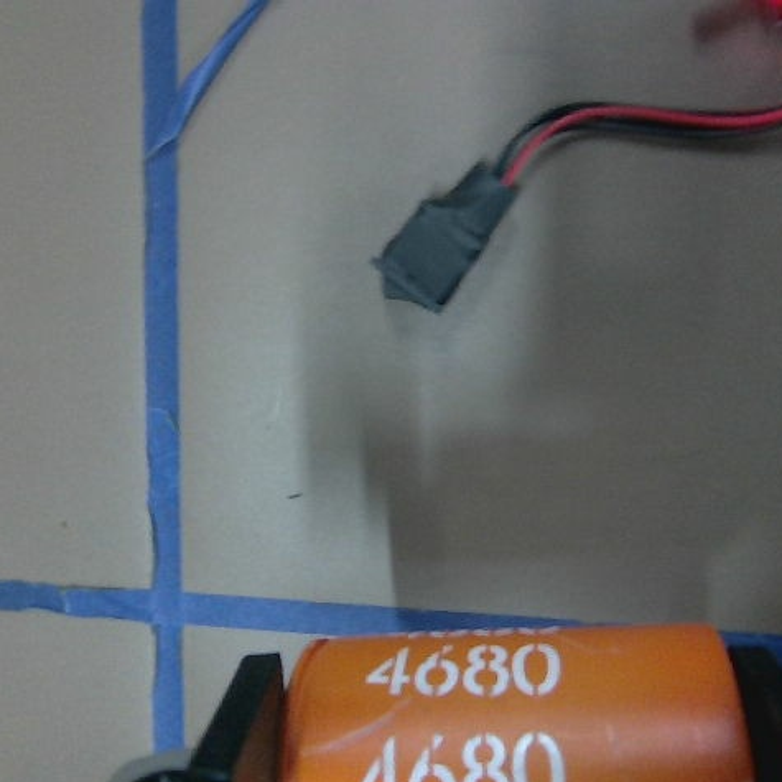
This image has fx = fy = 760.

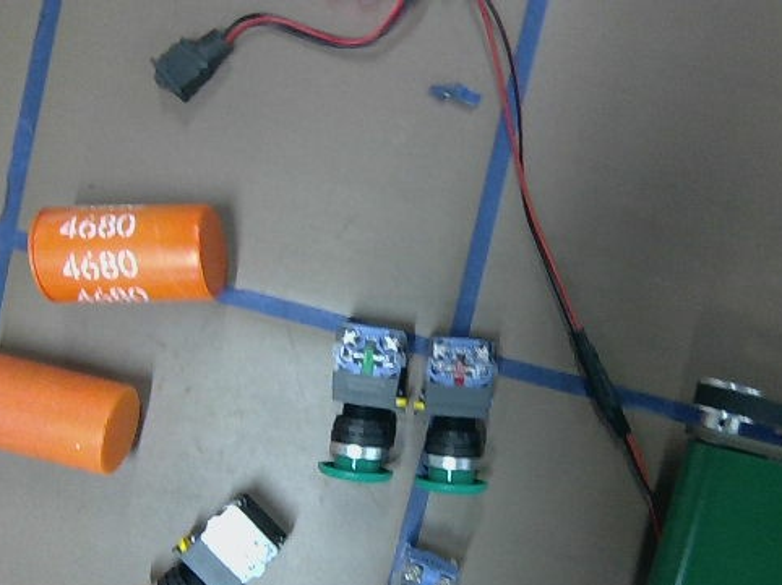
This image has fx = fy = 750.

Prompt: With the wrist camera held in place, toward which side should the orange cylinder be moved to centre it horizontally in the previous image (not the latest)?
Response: left

